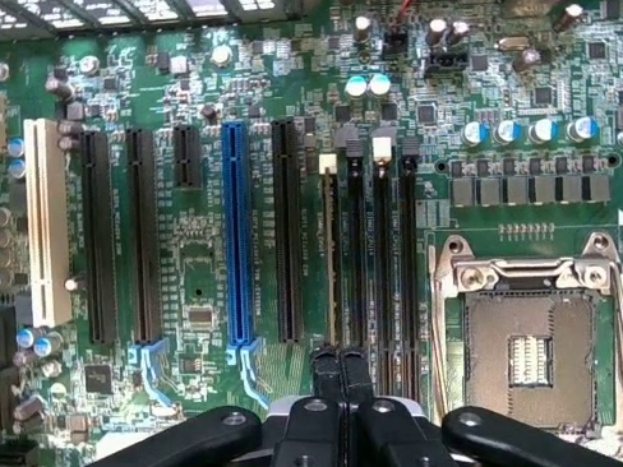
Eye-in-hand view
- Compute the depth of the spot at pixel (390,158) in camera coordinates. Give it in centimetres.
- Its depth is about 19 centimetres.
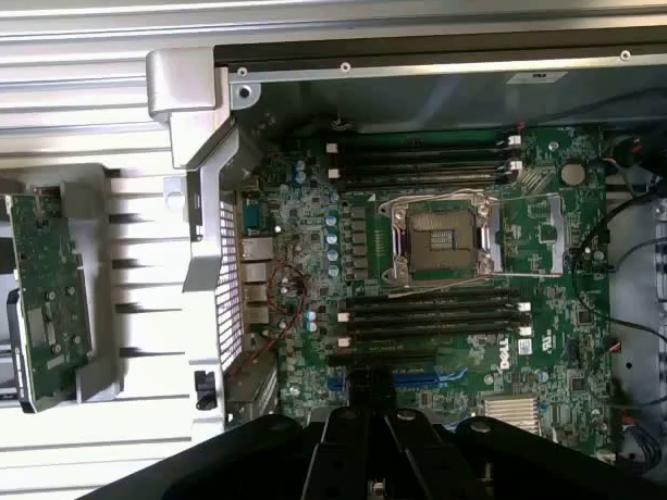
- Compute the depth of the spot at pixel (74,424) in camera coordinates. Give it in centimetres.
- Its depth is about 38 centimetres.
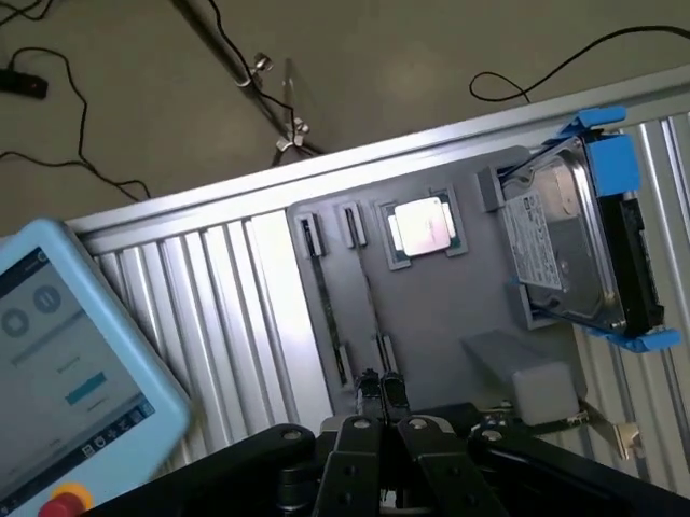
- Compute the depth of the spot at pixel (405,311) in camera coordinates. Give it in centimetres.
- Its depth is about 35 centimetres.
